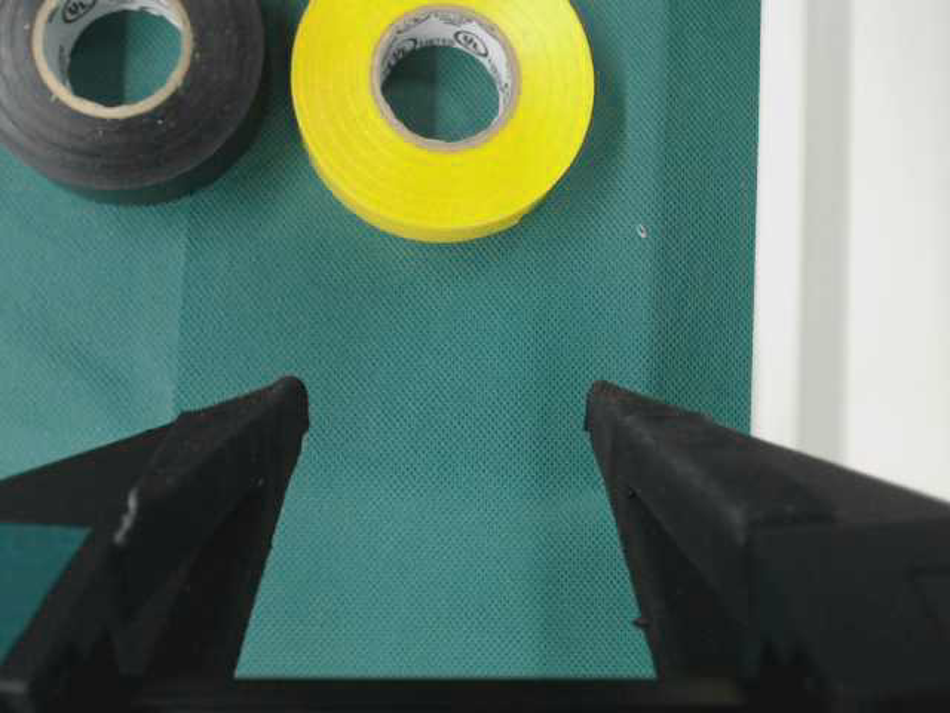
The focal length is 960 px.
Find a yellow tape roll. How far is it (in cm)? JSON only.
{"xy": [420, 189], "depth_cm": 23.0}
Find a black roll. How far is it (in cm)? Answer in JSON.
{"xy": [153, 149], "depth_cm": 22.6}
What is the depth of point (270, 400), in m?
0.136
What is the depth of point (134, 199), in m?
0.234
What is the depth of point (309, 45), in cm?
22.9
